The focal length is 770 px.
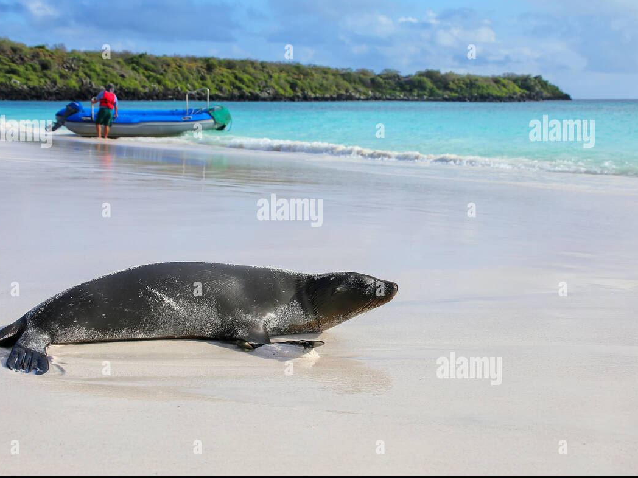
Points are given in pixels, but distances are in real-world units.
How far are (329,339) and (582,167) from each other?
1357 centimetres

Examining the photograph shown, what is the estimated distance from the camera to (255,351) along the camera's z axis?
12.1ft

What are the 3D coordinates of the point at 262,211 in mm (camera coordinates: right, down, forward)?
(-612, -297, 8201)

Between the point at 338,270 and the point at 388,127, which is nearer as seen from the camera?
the point at 338,270

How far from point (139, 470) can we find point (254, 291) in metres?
1.74

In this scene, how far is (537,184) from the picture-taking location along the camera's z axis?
12654 millimetres

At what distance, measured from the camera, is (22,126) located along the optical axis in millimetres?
29809

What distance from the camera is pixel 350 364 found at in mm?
3577

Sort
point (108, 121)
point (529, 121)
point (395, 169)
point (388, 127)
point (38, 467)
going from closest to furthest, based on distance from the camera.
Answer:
point (38, 467) < point (395, 169) < point (108, 121) < point (388, 127) < point (529, 121)

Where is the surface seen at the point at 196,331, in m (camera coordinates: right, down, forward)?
(-0.62, 0.47, 3.85)

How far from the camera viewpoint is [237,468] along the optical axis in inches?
94.3

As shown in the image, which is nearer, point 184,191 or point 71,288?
point 71,288

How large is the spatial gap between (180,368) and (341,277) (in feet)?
3.68

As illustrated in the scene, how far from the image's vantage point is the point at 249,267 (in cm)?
420

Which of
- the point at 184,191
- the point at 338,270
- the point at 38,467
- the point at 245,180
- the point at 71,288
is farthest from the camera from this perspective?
the point at 245,180

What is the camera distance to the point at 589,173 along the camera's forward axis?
1567 cm

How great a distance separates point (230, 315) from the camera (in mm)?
3902

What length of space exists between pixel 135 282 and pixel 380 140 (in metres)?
23.2

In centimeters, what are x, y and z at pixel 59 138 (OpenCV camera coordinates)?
(-786, -303, 2289)

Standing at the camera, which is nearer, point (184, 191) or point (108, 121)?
point (184, 191)

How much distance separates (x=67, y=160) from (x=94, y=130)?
1099cm
